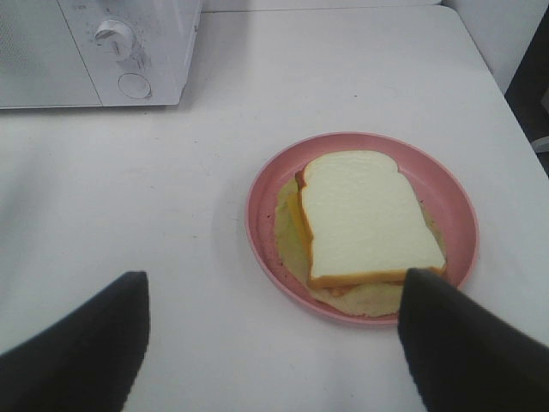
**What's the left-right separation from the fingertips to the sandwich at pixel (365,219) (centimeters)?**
Right by 8 centimeters.

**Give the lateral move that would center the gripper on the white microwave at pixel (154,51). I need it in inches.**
Left by 5 inches.

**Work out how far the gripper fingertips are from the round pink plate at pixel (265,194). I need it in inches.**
12 inches.

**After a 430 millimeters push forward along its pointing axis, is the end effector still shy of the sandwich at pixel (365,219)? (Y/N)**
N.

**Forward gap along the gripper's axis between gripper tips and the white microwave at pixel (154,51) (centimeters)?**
39 centimeters.

